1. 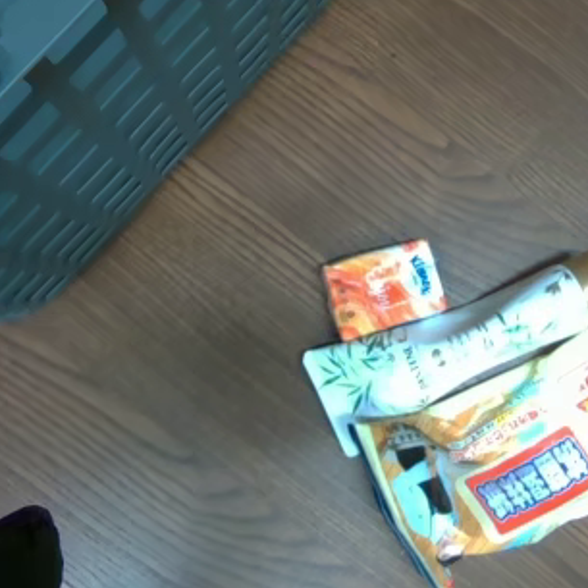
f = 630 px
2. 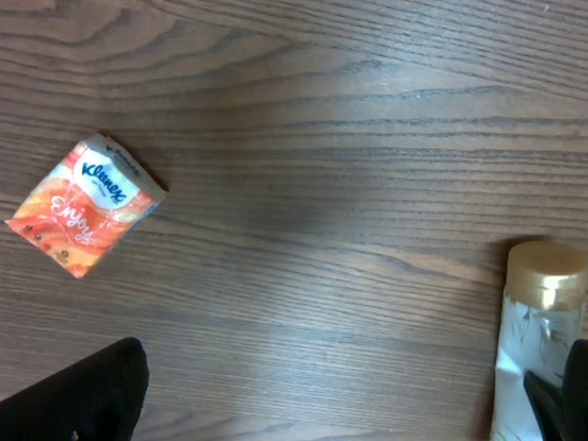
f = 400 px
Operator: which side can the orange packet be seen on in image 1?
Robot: right
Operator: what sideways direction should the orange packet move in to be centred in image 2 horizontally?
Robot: right
